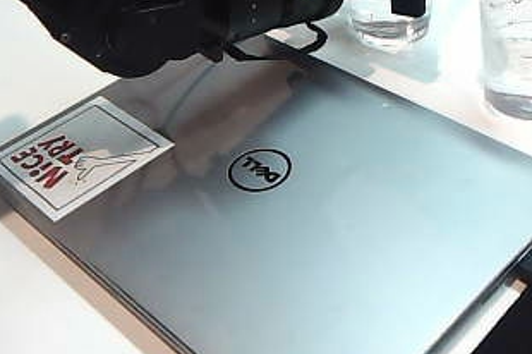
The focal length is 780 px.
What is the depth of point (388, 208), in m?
0.460
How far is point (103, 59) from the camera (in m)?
0.445
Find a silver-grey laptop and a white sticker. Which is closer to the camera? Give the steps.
Silver-grey laptop: pixel (320, 222), depth ≈ 45.6 cm
White sticker: pixel (95, 145), depth ≈ 53.1 cm
Compare the depths: 45.6 < 53.1
Closer to the camera: silver-grey laptop
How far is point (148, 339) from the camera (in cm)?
42.2
